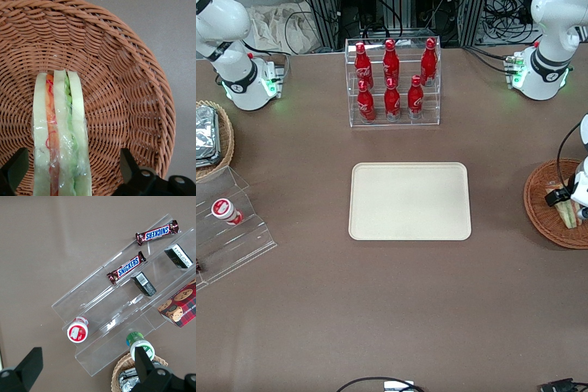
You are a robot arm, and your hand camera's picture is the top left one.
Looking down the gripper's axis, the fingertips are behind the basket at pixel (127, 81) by 3.8 centimeters.
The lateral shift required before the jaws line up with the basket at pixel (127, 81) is 6.0 centimeters to the right.
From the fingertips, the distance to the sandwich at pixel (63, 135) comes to 2.9 centimeters.
